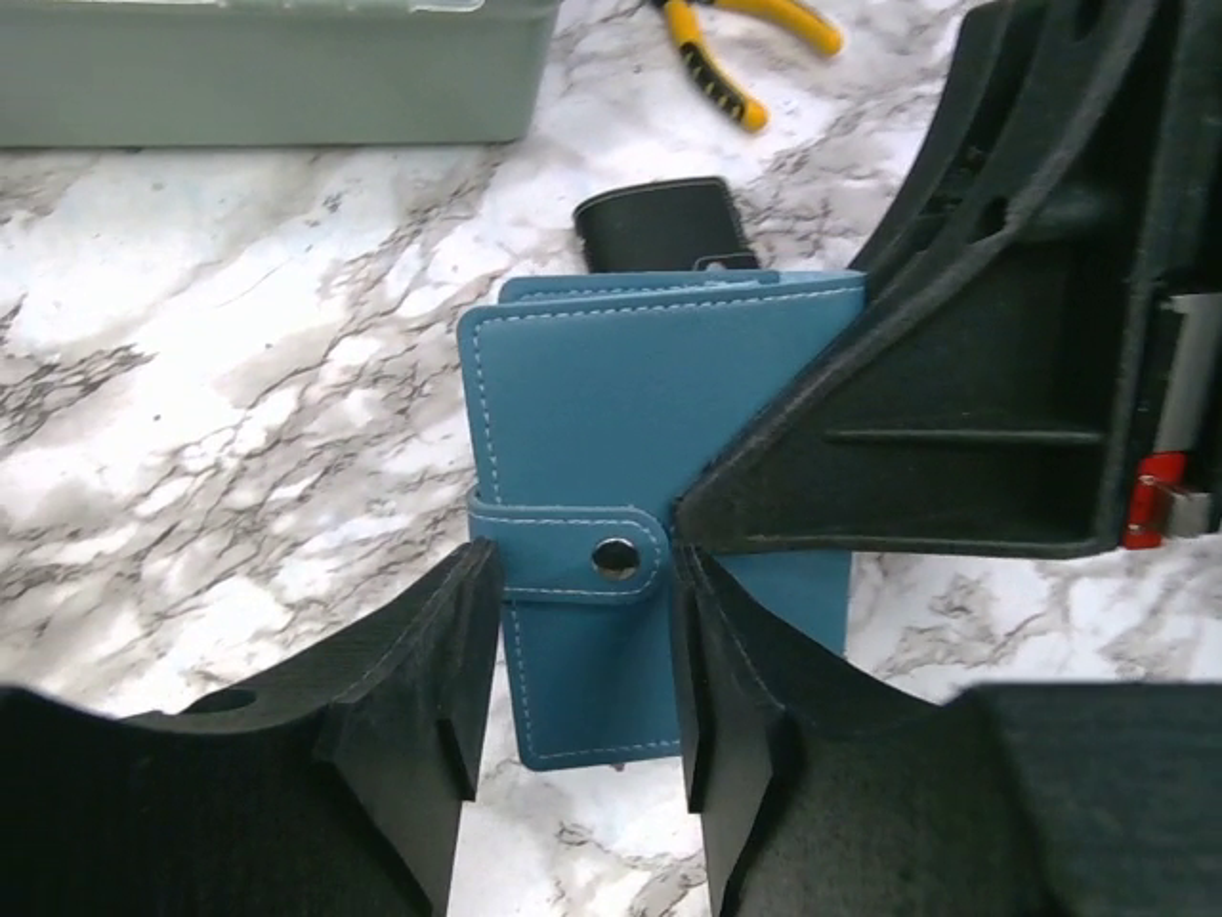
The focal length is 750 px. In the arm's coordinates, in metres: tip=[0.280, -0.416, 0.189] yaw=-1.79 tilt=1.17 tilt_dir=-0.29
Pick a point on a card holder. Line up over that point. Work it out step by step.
Card holder: pixel (608, 383)
Where the gripper would land: (581, 565)
Error right in the picture: about 0.002 m
Error up in the picture: about 0.032 m
Picture right, in the arm's axes = (cos(yaw), sin(yaw)) = (cos(-1.79), sin(-1.79)) = (-0.217, -0.976)
Picture up, in the arm's axes = (-sin(yaw), cos(yaw)) = (0.976, -0.217)
Move = error right * picture right + error up * picture up = 0.002 * (-0.217, -0.976) + 0.032 * (0.976, -0.217) = (0.031, -0.009) m
Goal = tip + move = (0.280, -0.416) + (0.031, -0.009) = (0.311, -0.425) m
Length of the move = sqrt(0.031^2 + (-0.009)^2) = 0.032 m
Lined up before moving (within 0.02 m)? 0.032 >= 0.02, so no
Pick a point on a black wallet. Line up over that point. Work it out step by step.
Black wallet: pixel (676, 224)
Where the gripper would land: (581, 565)
Error right in the picture: about 0.059 m
Error up in the picture: about 0.181 m
Picture right, in the arm's axes = (cos(yaw), sin(yaw)) = (cos(-1.79), sin(-1.79)) = (-0.217, -0.976)
Picture up, in the arm's axes = (-sin(yaw), cos(yaw)) = (0.976, -0.217)
Move = error right * picture right + error up * picture up = 0.059 * (-0.217, -0.976) + 0.181 * (0.976, -0.217) = (0.164, -0.097) m
Goal = tip + move = (0.280, -0.416) + (0.164, -0.097) = (0.444, -0.513) m
Length of the move = sqrt(0.164^2 + (-0.097)^2) = 0.191 m
Lined up before moving (within 0.02 m)? 0.191 >= 0.02, so no
